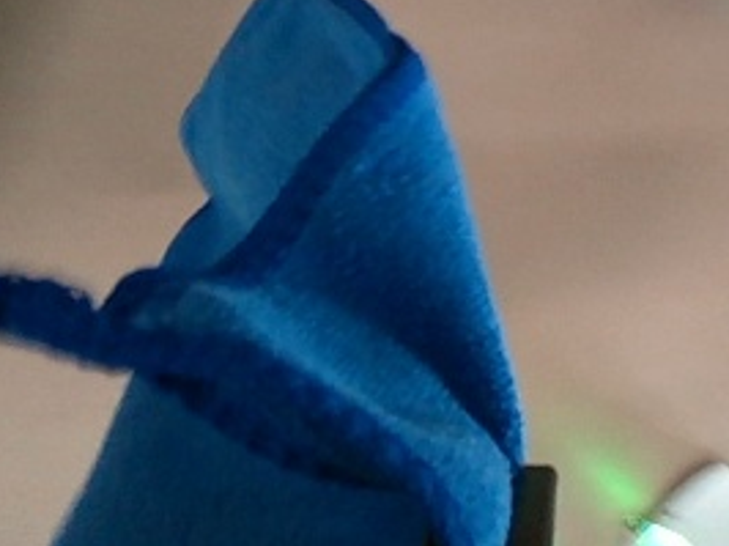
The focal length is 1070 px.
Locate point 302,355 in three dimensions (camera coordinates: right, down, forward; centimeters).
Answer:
(-0.7, 1.0, 14.1)

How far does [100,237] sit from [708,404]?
699 millimetres

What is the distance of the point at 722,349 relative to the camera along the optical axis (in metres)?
0.958

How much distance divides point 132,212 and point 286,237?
0.353 metres

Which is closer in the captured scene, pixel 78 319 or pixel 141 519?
pixel 78 319

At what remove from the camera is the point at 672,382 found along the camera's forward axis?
0.934 m

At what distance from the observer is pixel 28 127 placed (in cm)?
44.4

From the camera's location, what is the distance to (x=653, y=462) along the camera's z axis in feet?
3.313

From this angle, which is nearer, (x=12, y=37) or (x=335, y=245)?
(x=335, y=245)

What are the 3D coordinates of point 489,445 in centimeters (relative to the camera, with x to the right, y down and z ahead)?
(1.7, 2.3, 14.7)

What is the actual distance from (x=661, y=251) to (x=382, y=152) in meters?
0.665

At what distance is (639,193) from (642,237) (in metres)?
0.049

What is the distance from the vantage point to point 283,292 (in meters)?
0.152

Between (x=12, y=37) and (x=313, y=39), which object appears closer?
(x=313, y=39)

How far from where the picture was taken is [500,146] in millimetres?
609

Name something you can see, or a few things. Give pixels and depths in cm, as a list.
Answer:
- cloth (297, 399): 13.6 cm

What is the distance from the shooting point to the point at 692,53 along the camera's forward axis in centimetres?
66.1

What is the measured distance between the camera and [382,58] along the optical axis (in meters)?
0.177
